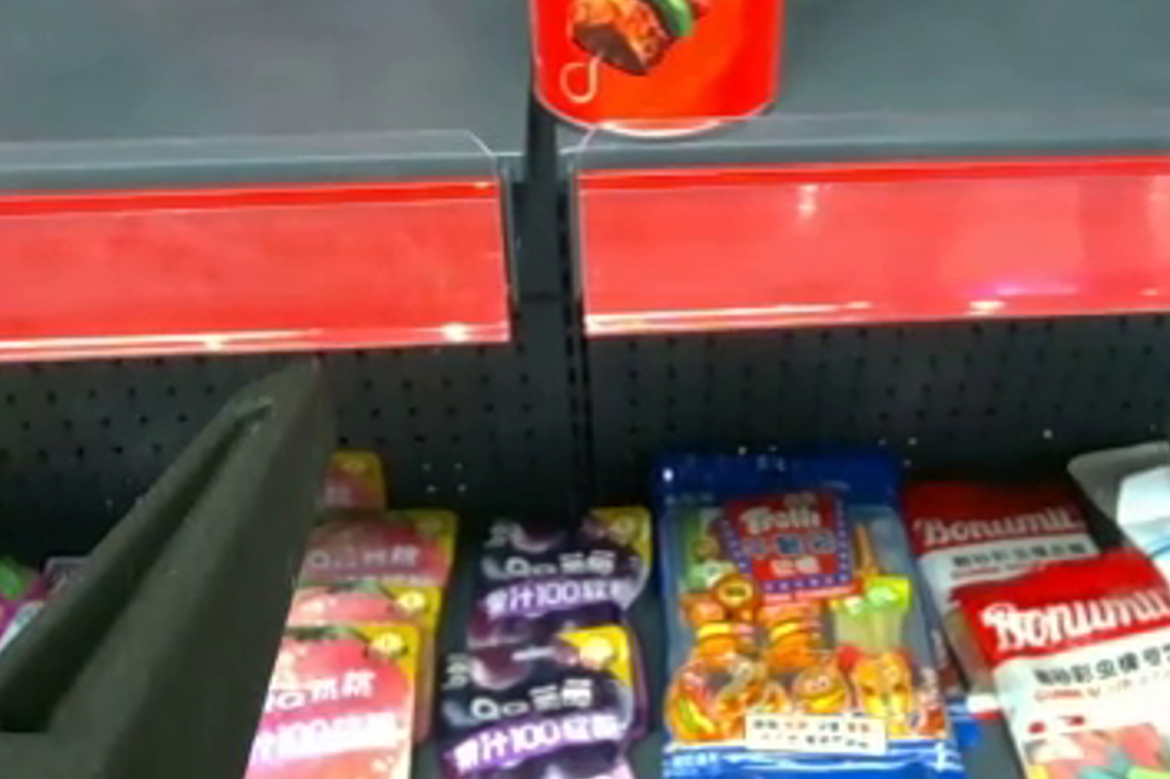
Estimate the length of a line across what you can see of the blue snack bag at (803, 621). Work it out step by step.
True size ≈ 15.2 cm
Endpoints: (670, 625), (929, 619)
Apparent size = √((929 - 670)² + (625 - 619)²) = 259 px
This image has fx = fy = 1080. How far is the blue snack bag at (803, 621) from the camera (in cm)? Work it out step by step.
Depth = focal length · true size / apparent size = 1080 · 15.2 / 259 = 63.4 cm
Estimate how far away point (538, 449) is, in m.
0.715
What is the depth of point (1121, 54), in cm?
31.0
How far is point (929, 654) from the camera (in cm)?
62.2
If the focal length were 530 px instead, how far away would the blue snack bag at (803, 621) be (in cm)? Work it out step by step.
Depth = focal length · true size / apparent size = 530 · 15.2 / 259 = 31.1 cm
